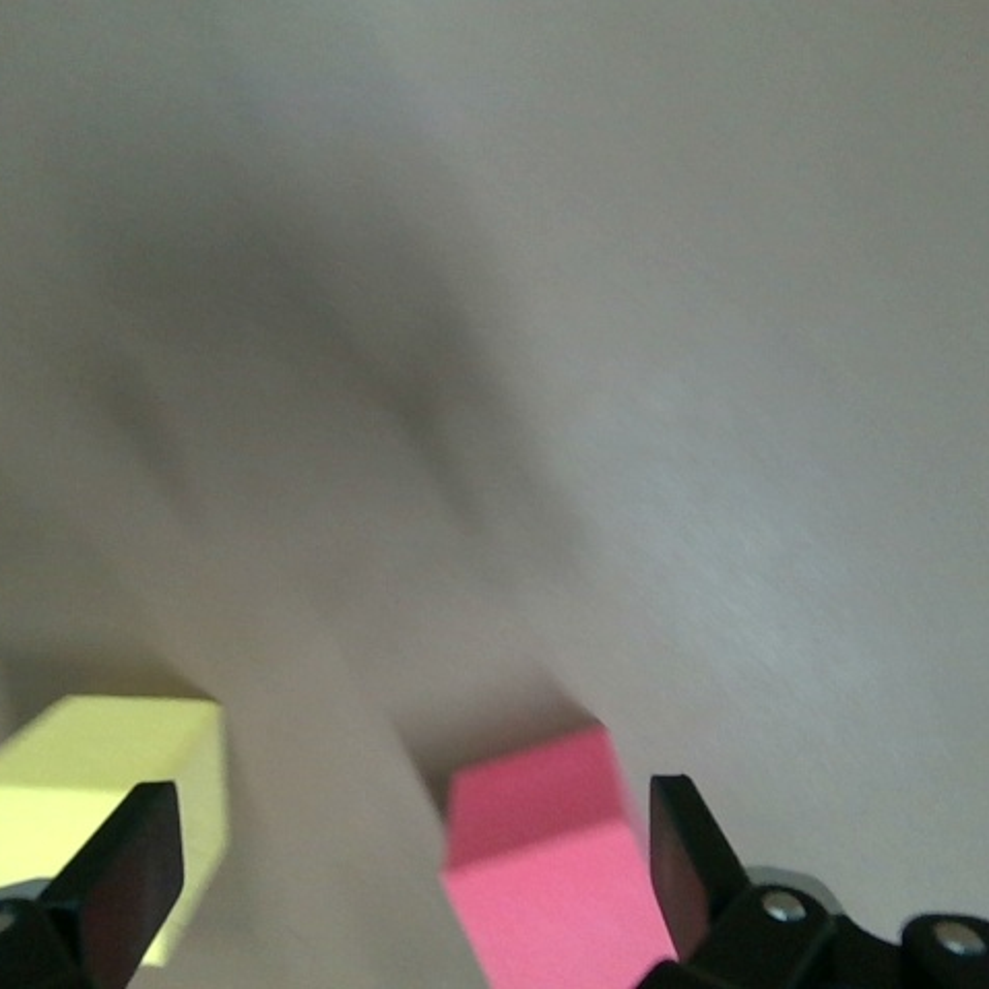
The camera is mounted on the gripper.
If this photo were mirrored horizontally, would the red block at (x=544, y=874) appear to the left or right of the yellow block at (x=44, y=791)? Left
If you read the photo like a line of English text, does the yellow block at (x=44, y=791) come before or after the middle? Before
